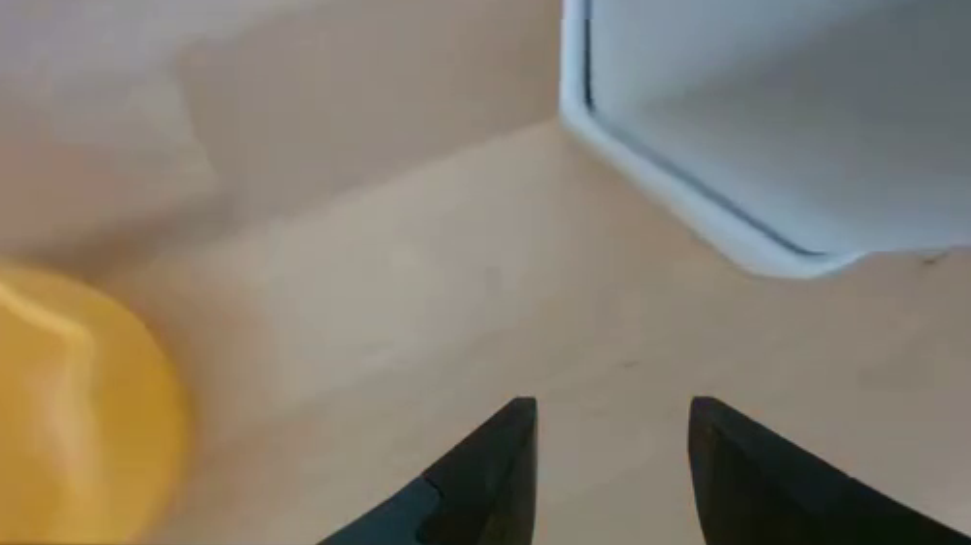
Question: Forward distance along the gripper's pointing direction, fingertips to the yellow plastic measuring cup in centimetres?
Answer: 3.7

Question: Is the gripper currently to the right of the yellow plastic measuring cup, so that it must move left? Return a boolean.
Answer: True

